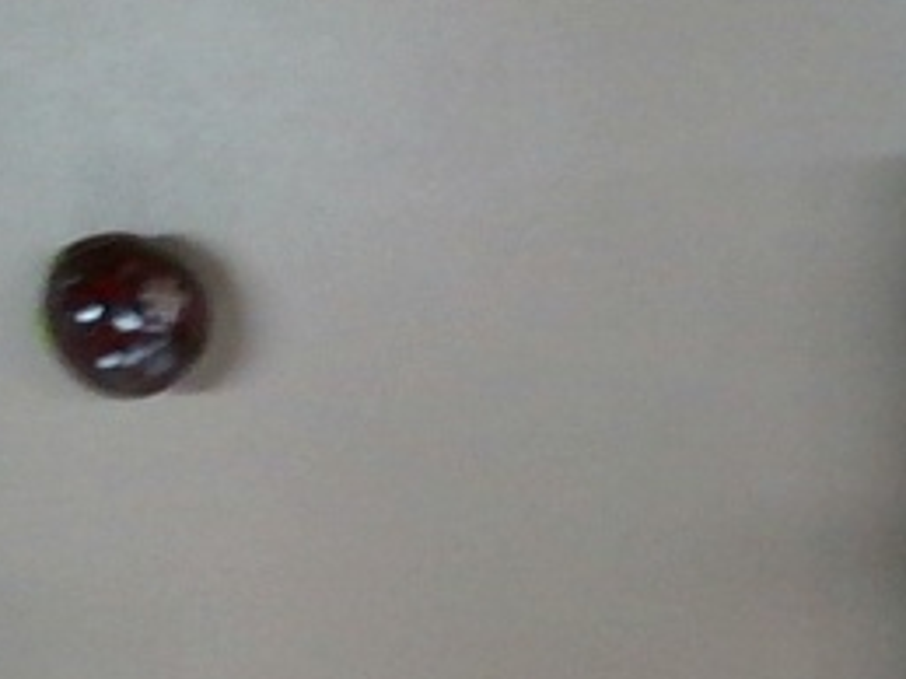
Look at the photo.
(1) Which horizontal direction should the small dark red fruit at (127, 302) be moved so that it is in the centre of the image, not off to one side? Return JSON.
Solution: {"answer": "right"}
(2) Check this for me: is the small dark red fruit at (127, 302) narrower than 2cm? Return JSON.
Solution: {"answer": false}
